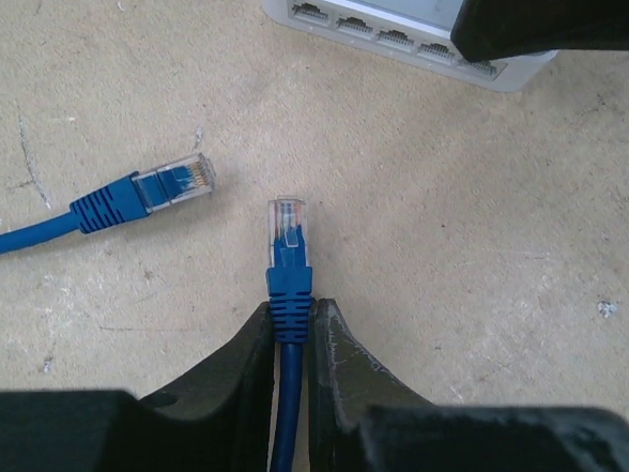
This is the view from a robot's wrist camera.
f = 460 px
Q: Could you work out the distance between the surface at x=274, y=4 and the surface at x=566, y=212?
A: Straight line: 12.5cm.
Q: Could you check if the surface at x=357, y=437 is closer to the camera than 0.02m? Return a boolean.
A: false
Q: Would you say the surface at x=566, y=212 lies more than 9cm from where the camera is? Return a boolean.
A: true
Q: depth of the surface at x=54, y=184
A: Close to 15.9cm.
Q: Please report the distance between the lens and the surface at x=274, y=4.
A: The camera is 15.7cm from the surface at x=274, y=4.
